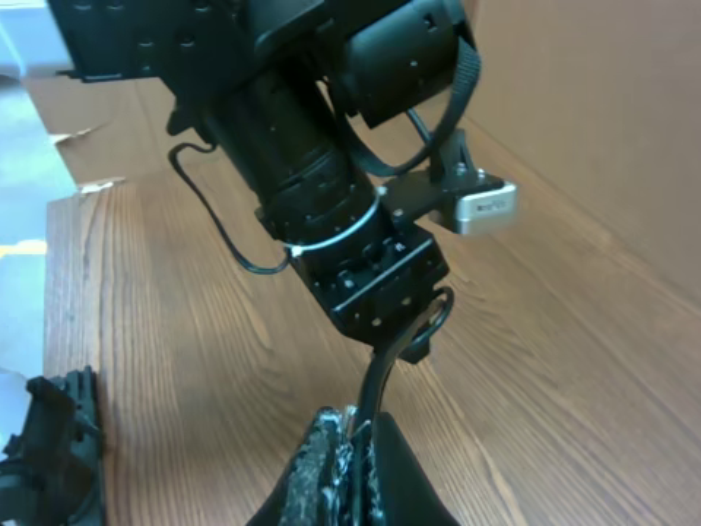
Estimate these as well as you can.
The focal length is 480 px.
Q: What is the depth value of the spot at (205, 490)? Measure in millimeters. Reply in plain English.
A: The spot at (205, 490) sits 480mm from the camera.
Q: depth from camera for the spot at (156, 129)
Measure in millimeters. Reply in plain English.
A: The camera's distance to the spot at (156, 129) comes out to 841mm.
Q: Determine whether the spot at (663, 436) is positioned farther from the camera than the spot at (187, 181). (yes/no)
A: No
